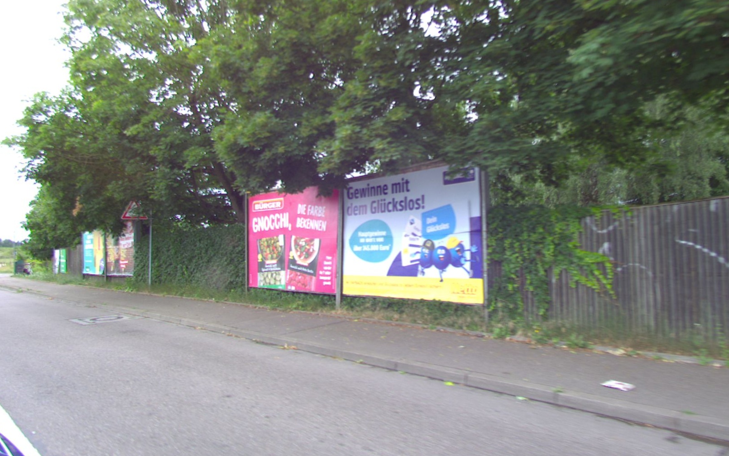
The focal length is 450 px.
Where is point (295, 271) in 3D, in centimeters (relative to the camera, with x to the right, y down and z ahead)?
(-174, 107, 1148)

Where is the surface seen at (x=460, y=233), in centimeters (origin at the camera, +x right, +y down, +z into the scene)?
(175, 10, 821)

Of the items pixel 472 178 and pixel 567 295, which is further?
pixel 472 178

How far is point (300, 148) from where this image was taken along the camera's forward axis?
8.00 meters

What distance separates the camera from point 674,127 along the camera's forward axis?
7.40m

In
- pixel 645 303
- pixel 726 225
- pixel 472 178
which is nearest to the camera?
pixel 726 225

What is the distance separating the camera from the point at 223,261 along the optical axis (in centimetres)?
1374

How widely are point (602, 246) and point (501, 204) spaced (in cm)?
176

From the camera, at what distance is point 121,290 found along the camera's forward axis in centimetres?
1821

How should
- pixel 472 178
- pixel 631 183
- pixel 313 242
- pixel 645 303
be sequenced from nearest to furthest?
pixel 645 303
pixel 472 178
pixel 313 242
pixel 631 183

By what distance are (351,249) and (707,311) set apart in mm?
6460

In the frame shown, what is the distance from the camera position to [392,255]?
9.32 meters

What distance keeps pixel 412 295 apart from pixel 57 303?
13.7 meters

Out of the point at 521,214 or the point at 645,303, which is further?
the point at 521,214

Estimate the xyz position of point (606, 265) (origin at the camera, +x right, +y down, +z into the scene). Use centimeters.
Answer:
(356, 54, 662)

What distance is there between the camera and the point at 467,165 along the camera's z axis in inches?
261

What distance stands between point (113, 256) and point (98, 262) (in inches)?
81.1

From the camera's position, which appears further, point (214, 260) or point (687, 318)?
point (214, 260)

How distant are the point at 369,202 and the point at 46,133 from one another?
32.5ft

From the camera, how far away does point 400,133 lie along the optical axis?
701cm

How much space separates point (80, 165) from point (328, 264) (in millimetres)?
10805

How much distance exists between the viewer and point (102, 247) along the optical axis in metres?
21.5

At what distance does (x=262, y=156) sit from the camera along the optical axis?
7.96m
